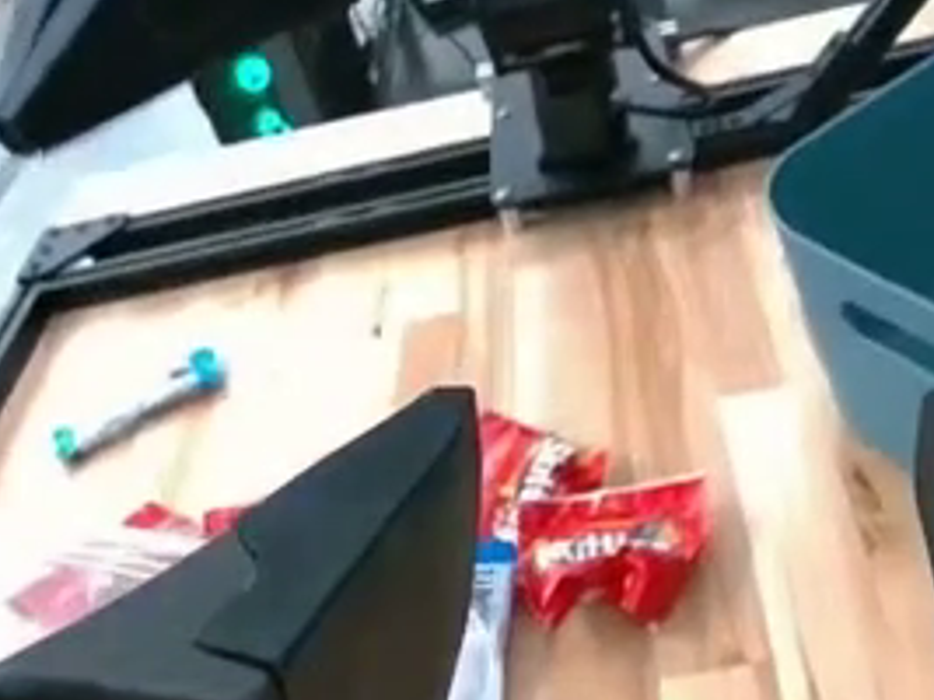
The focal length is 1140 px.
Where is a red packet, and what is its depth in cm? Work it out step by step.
Location: (613, 540)
Edge pixels: (526, 551), (701, 551)
Apparent span = 701 - 526 = 175 px
Physical span ≈ 7.2 cm
Depth = focal length · physical span / apparent span = 1140 · 7.2 / 175 = 46.9 cm
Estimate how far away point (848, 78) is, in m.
0.69
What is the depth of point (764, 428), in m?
0.52
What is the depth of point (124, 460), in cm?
60.0
